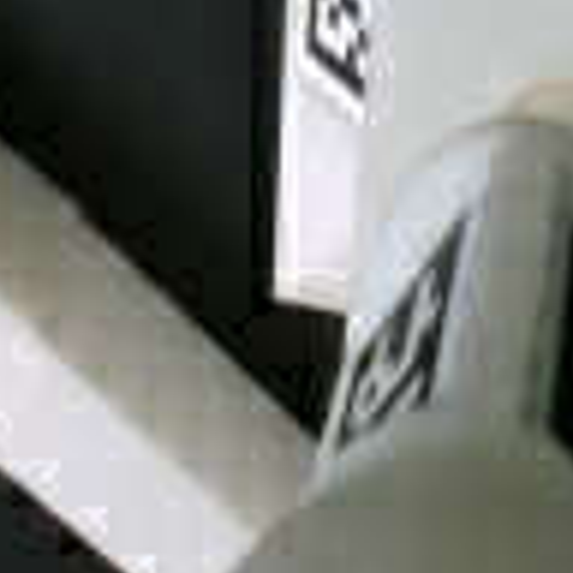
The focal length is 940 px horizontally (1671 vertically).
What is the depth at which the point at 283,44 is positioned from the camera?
0.196 m

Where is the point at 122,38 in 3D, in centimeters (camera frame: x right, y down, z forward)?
(-3.4, -2.9, 20.1)

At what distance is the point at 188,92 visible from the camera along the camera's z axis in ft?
0.664

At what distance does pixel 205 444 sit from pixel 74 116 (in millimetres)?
49

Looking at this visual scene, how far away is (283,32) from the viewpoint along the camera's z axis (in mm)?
196

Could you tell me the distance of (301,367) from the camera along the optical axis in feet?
0.712

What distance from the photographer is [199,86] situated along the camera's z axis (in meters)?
0.202

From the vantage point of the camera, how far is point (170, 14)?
0.198 meters

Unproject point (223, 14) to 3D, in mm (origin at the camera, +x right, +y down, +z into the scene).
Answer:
(-13, -31, 197)

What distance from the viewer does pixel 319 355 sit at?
21.5 cm

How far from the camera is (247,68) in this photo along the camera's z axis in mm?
200

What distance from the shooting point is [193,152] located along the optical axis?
0.675 ft

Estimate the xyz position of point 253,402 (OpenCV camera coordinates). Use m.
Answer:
(-0.007, 0.015, 0.215)
